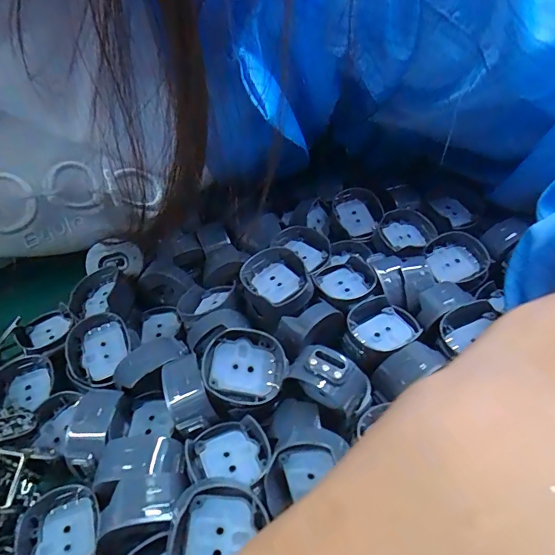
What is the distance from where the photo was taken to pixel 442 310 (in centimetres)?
16.8

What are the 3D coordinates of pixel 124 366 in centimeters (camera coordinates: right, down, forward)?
(-5.8, 3.4, 16.4)

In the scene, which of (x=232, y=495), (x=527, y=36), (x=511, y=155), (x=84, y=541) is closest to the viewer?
(x=232, y=495)

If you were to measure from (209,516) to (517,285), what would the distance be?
122 mm

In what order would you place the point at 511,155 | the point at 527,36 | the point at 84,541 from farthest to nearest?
the point at 511,155
the point at 527,36
the point at 84,541

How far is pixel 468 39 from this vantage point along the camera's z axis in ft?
0.547

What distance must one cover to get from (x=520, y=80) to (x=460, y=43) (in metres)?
0.027

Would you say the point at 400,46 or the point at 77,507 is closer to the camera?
the point at 77,507

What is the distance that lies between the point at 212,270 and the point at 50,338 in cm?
7.9

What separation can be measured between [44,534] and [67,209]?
0.489 feet

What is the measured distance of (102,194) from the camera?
213mm

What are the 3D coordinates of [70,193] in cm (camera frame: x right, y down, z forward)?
(-10.1, -4.1, 21.0)

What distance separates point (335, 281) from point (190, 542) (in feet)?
0.369

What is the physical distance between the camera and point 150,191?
210mm

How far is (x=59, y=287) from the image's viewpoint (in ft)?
0.733

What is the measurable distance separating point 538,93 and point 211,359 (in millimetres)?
158

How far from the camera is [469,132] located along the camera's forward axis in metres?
0.194

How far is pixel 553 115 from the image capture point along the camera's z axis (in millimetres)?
174

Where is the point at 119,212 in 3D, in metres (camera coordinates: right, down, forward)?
(-0.083, -0.034, 0.227)

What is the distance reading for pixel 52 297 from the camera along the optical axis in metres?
0.223

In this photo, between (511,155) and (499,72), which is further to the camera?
(511,155)

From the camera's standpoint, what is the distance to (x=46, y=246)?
222mm

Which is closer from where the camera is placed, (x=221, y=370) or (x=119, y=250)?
(x=221, y=370)
